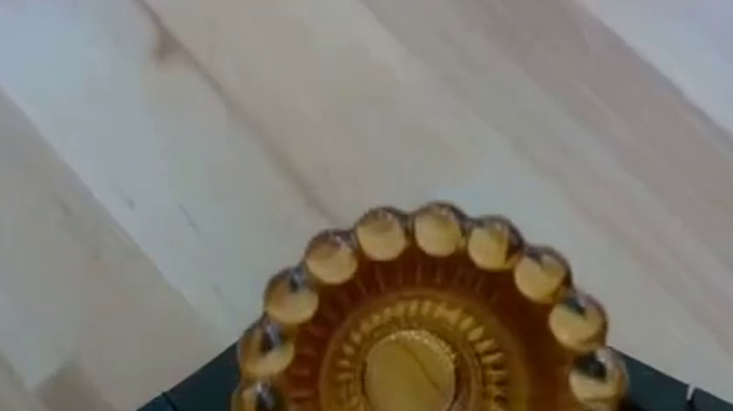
Is the amber holder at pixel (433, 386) less than 6 cm away from the gripper tips or not?
yes
